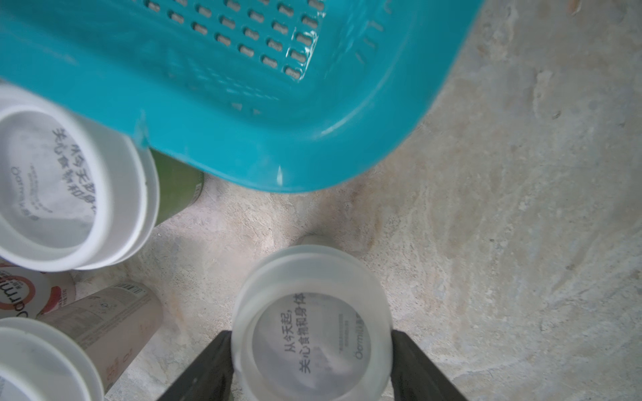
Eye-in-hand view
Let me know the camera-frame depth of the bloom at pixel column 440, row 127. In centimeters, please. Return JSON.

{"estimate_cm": null}

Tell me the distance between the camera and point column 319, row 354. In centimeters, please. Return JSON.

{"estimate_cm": 9.2}

